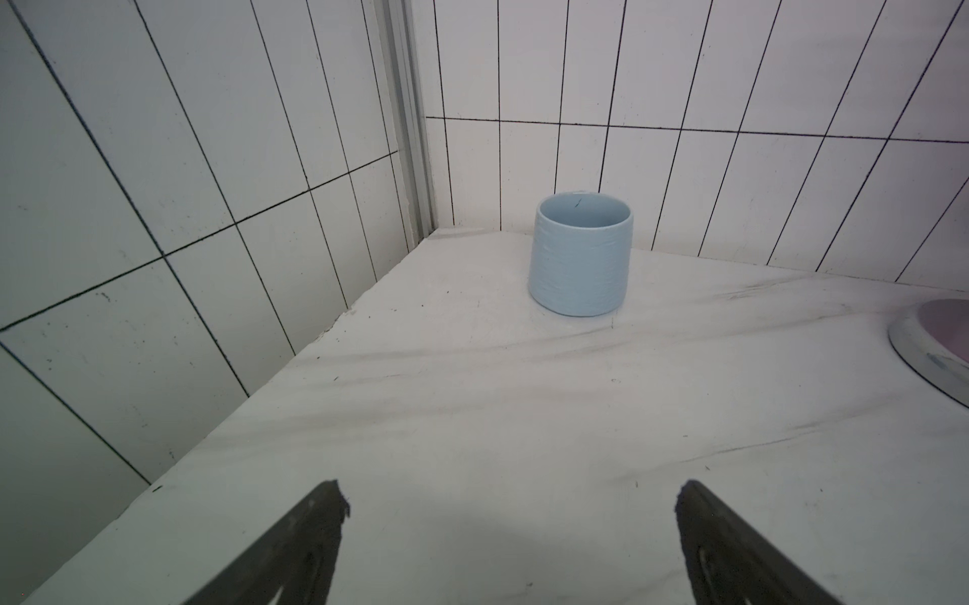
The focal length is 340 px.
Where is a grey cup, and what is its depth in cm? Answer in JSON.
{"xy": [597, 248], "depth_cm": 29.7}
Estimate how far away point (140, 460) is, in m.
0.255
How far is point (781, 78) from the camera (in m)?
0.330
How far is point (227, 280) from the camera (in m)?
0.301
